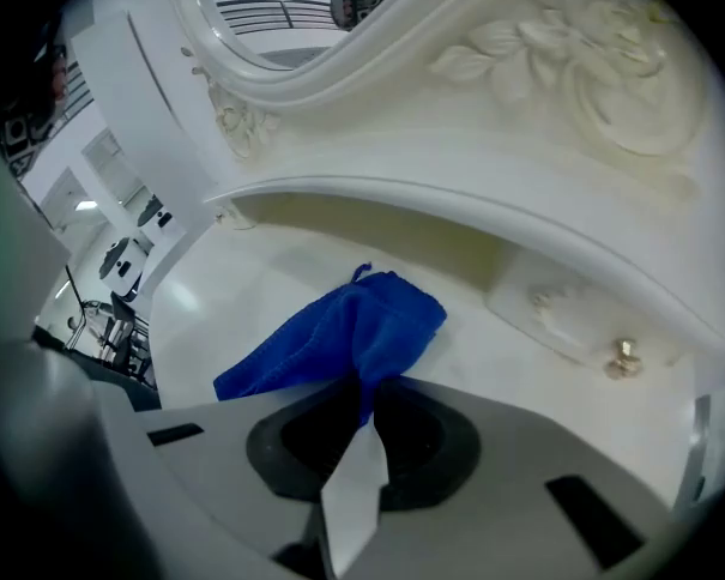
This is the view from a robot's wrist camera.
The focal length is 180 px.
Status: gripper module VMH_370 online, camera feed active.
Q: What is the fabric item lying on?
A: The white dressing table's top
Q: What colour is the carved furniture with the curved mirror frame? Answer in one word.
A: White
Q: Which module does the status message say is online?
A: VMH_370
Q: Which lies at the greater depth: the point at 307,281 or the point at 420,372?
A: the point at 307,281
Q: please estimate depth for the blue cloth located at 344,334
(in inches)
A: 4.1 inches
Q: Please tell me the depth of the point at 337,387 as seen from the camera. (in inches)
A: 3.3 inches
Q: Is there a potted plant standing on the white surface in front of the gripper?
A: No, there isn't.
